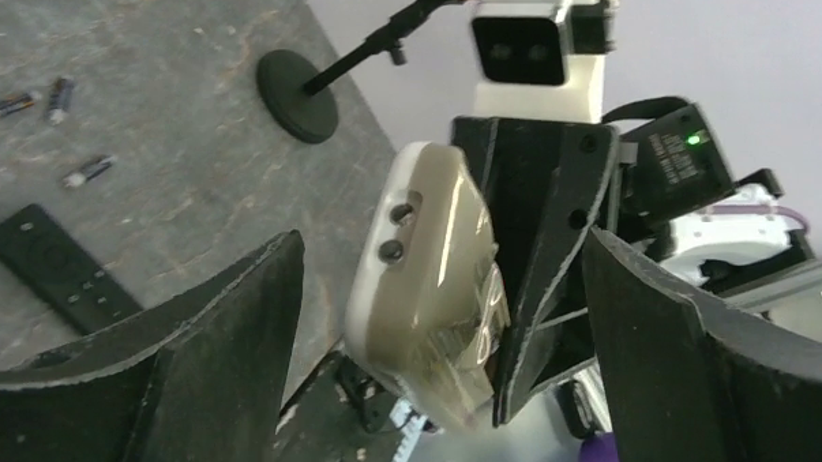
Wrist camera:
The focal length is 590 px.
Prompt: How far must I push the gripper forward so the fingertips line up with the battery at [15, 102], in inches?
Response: 7.8 inches

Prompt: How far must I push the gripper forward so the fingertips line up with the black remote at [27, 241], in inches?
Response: 4.4 inches

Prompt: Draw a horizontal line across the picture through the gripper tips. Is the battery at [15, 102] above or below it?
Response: above

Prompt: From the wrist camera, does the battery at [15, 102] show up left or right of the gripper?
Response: left

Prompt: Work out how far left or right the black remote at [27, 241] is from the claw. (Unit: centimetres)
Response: 25.3 centimetres left

